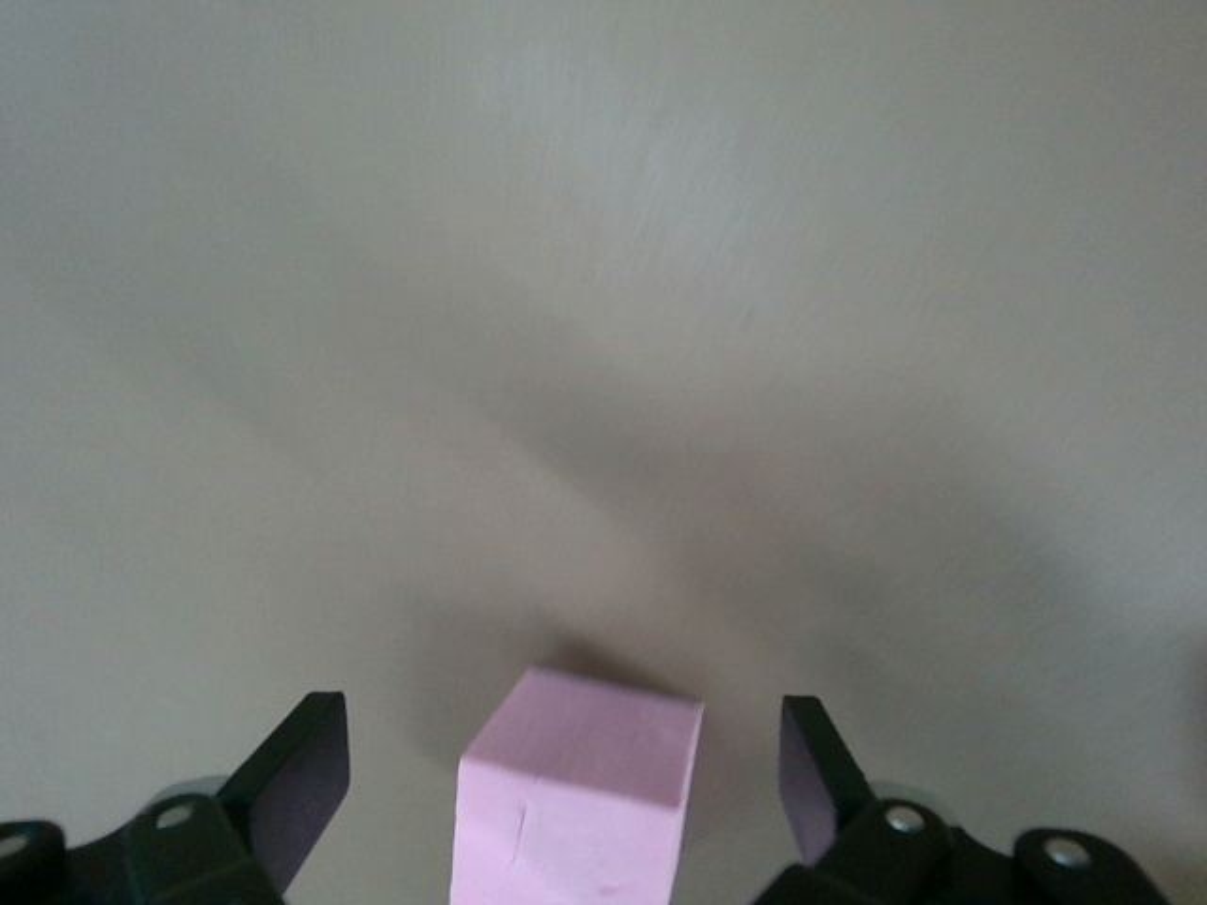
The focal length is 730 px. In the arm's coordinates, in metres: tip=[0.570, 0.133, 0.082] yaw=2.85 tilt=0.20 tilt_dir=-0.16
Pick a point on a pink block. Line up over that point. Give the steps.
Pink block: pixel (576, 773)
Going straight down, the gripper lands at: (632, 612)
Offset right in the image ~ -0.008 m
Offset up in the image ~ -0.033 m
Image right, in the arm's axes = (cos(yaw), sin(yaw)) = (cos(2.85), sin(2.85)) = (-0.958, 0.287)
Image up, in the arm's axes = (-sin(yaw), cos(yaw)) = (-0.287, -0.958)
Move = offset right * image right + offset up * image up = -0.008 * (-0.958, 0.287) + (-0.033) * (-0.287, -0.958) = (0.017, 0.029) m
New position = tip + move = (0.570, 0.133) + (0.017, 0.029) = (0.587, 0.162) m
Distance to move = sqrt(0.017**2 + 0.029**2) = 0.034 m
Lined up already (within 0.02 m)? 0.034 >= 0.02, so no
